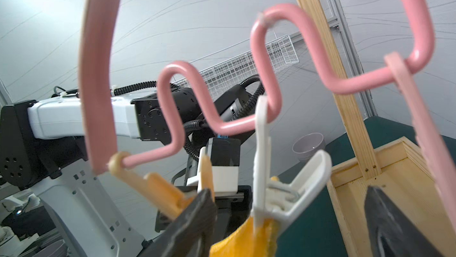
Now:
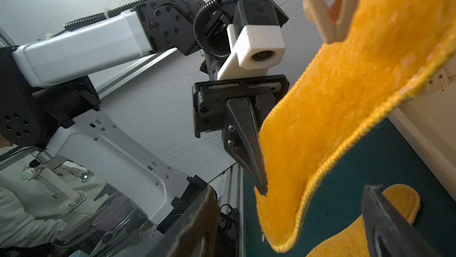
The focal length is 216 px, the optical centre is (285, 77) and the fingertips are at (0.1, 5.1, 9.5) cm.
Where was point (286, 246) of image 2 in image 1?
out of view
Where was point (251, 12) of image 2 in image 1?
[217, 151]
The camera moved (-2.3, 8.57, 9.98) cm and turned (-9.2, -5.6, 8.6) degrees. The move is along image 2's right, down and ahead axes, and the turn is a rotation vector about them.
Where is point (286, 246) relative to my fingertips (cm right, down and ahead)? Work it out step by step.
Match in image 1: out of view, so can't triangulate
Depth by eye ≈ 13.1 cm
Right of the camera ≈ 0.0 cm
Down from the camera ≈ 9.6 cm
From the fingertips = (right, down, depth) − fingertips = (0.0, 9.6, 13.1) − (0.1, 5.1, 9.5) = (-0.1, 4.5, 3.6) cm
Between the fingers? no
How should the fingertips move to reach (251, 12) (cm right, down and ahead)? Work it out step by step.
Match in image 1: (217, 151)
Lens distortion: small, but non-square pixels can throw off triangulation
Depth by eye ≈ 17.5 cm
Right of the camera ≈ -2.8 cm
Down from the camera ≈ -4.9 cm
From the fingertips = (right, down, depth) − fingertips = (-2.8, -4.9, 17.5) − (0.1, 5.1, 9.5) = (-2.9, -10.0, 8.0) cm
Between the fingers? no
